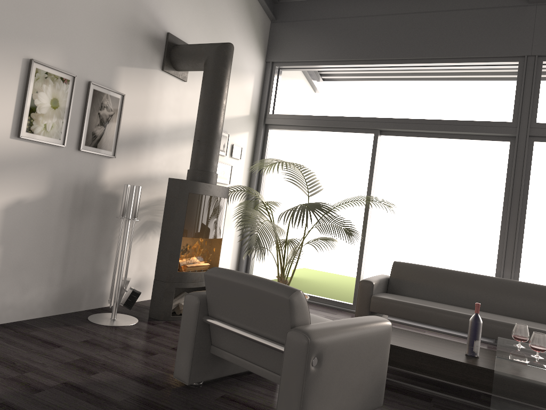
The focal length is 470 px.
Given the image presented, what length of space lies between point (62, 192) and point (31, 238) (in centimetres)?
43

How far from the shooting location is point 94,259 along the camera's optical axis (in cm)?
414

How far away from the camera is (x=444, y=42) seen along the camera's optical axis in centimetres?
544

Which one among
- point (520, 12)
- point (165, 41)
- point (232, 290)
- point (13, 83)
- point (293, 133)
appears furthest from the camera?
point (293, 133)

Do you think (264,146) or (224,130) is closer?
(224,130)

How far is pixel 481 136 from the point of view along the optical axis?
17.4 ft

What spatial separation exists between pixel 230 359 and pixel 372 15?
4685 millimetres

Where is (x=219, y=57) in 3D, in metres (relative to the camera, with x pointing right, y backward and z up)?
(-0.51, -4.47, 1.22)

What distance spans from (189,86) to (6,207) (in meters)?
2.31

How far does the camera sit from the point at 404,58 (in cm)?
565

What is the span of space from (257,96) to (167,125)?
6.16 ft

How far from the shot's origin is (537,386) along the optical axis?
9.51ft

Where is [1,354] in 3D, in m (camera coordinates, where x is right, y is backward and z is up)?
(-1.64, -2.85, -1.01)

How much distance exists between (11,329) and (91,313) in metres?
0.75

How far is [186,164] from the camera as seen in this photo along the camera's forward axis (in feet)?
16.9

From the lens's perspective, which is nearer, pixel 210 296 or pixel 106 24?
pixel 210 296

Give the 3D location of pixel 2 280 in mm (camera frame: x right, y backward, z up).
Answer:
(-1943, -3399, -674)

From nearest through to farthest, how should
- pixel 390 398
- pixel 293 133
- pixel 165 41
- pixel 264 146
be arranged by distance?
pixel 390 398
pixel 165 41
pixel 264 146
pixel 293 133

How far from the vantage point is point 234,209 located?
6153mm

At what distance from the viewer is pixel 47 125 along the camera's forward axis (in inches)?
141

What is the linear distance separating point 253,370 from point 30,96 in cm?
249

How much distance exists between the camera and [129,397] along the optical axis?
2.49 m

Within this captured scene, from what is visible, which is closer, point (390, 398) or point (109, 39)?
point (390, 398)
